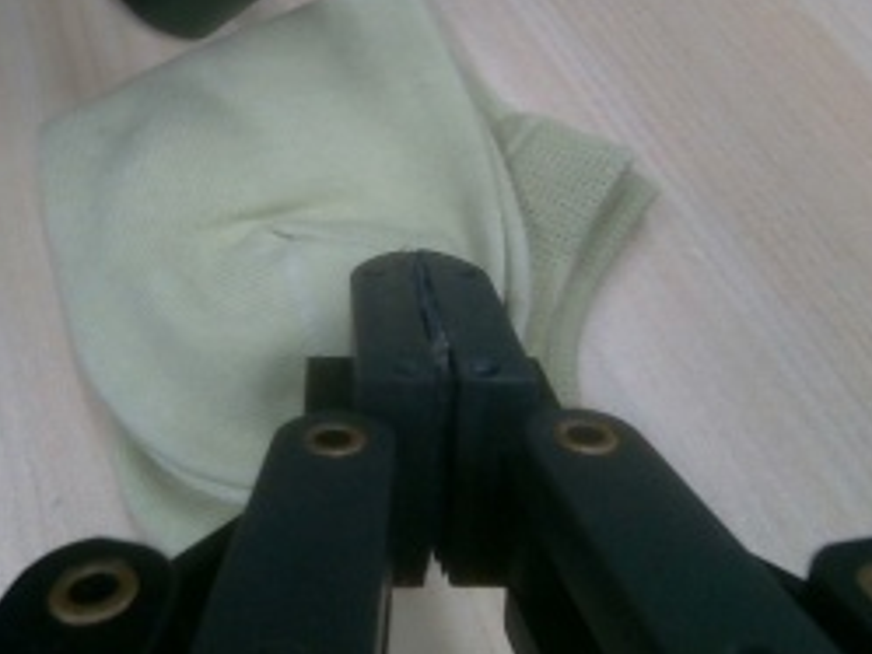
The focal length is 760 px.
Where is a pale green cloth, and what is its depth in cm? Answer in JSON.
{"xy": [302, 152], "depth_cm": 14.3}
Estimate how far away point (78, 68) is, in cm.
16.5
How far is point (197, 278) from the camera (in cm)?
12.5
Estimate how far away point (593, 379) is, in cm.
13.0
